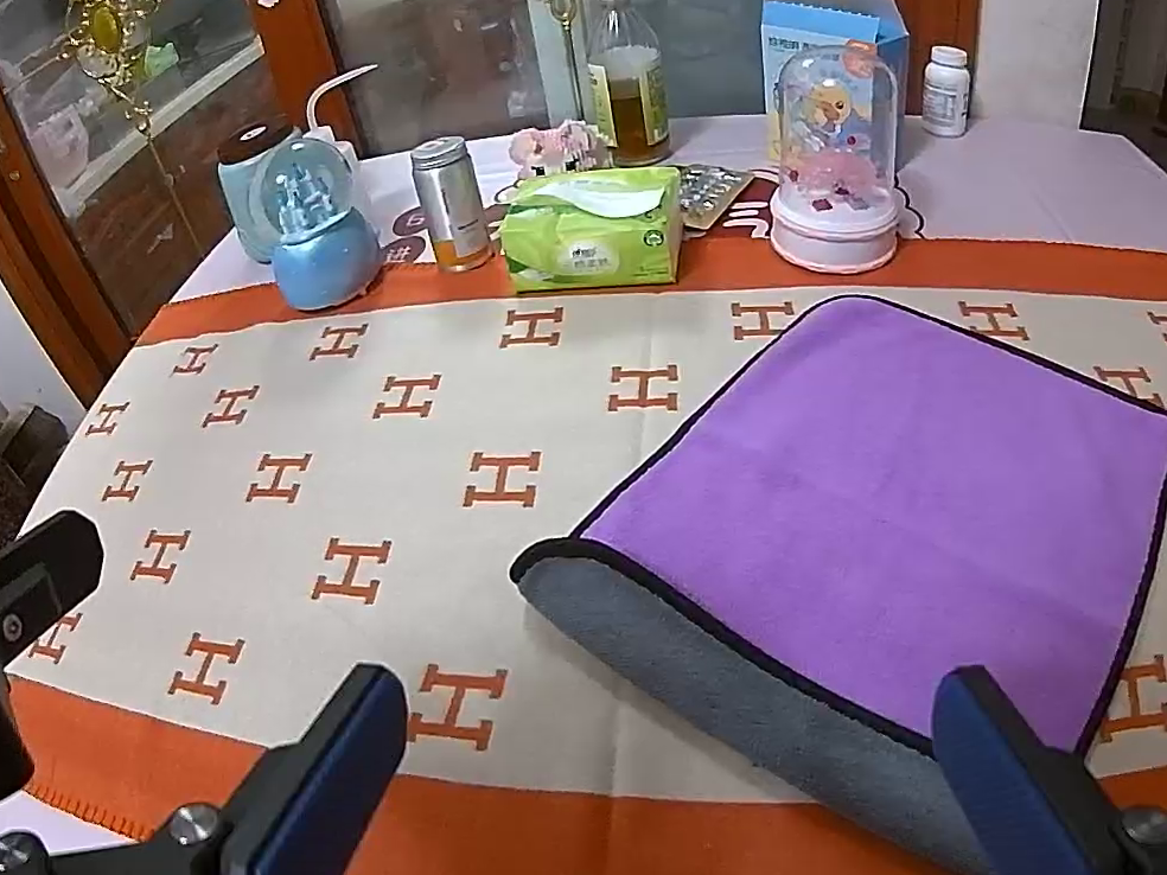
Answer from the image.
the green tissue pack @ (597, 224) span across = 14.1 cm.
